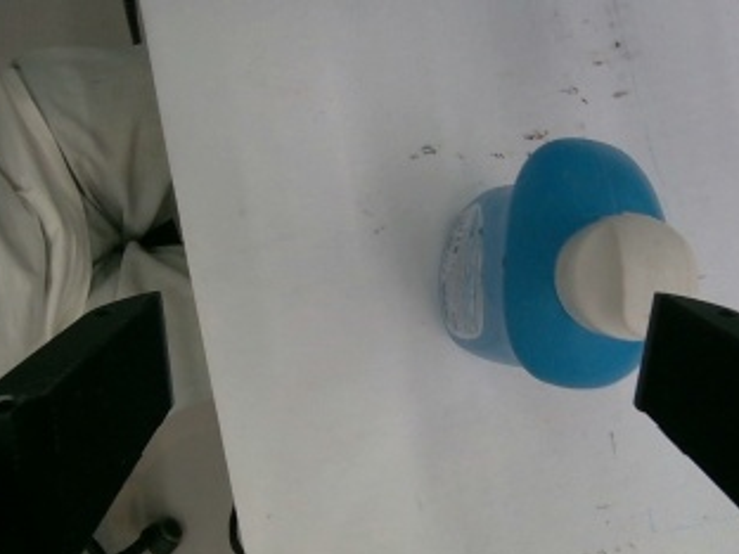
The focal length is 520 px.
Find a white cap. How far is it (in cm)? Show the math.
Location: (626, 259)
Opposite edges: (571, 316), (674, 232)
Span in the image = √((674 − 571)² + (316 − 232)²) = 133 px
Real span ≈ 3.2 cm
Depth = focal length × real span / span in the image = 520 × 3.2 / 133 = 12.5 cm
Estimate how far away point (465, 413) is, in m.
0.32
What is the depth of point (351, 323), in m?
0.32
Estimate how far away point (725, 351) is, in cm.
7.8
